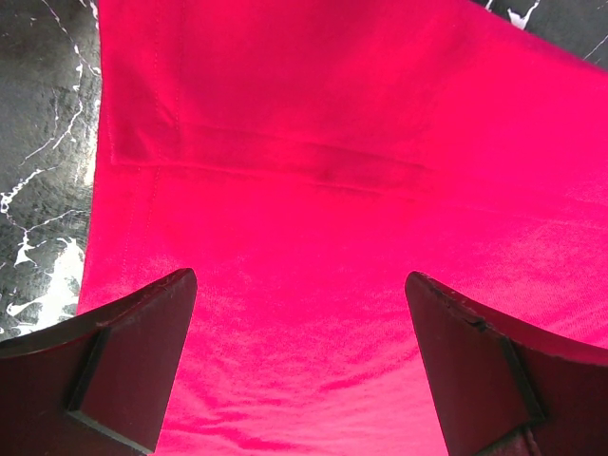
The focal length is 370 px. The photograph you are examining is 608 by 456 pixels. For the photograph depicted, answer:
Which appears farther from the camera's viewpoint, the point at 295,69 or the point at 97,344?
the point at 295,69

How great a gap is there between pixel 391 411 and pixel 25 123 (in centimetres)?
26.5

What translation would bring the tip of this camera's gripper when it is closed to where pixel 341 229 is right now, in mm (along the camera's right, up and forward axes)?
(18, 20, 16)

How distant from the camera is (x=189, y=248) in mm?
162

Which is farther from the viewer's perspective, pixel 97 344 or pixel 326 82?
pixel 326 82

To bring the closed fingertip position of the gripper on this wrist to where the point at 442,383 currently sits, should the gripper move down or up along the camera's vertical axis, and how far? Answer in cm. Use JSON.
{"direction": "down", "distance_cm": 2.8}

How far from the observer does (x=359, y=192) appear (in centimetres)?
15.5

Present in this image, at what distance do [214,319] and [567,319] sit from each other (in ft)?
0.68

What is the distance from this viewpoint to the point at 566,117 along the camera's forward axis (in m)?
0.14

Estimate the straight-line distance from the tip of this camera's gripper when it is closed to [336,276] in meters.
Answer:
0.04

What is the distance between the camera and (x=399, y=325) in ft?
0.68

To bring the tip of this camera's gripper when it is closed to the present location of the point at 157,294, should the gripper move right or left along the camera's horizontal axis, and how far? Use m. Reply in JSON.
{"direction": "left", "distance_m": 0.043}

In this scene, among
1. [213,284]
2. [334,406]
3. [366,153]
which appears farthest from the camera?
[334,406]

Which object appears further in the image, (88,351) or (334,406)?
(334,406)

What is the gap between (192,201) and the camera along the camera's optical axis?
149mm

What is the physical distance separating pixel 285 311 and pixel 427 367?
0.269 feet

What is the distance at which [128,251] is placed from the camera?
160 mm

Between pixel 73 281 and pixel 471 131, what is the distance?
0.18 metres

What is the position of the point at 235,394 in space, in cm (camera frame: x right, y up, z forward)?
(-4.4, -10.1, 22.8)

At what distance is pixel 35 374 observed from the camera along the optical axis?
61 mm

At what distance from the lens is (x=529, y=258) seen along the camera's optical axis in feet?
0.62

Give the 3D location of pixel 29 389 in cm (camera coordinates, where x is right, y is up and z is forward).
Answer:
(-4.5, -2.6, 6.0)

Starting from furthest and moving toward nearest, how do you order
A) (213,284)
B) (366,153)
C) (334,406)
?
(334,406) > (213,284) > (366,153)

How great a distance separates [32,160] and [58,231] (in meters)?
0.03

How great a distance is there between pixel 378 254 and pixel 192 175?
0.09 metres

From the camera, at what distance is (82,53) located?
0.377 feet

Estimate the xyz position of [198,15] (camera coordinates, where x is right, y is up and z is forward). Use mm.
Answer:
(-33, 66, 112)
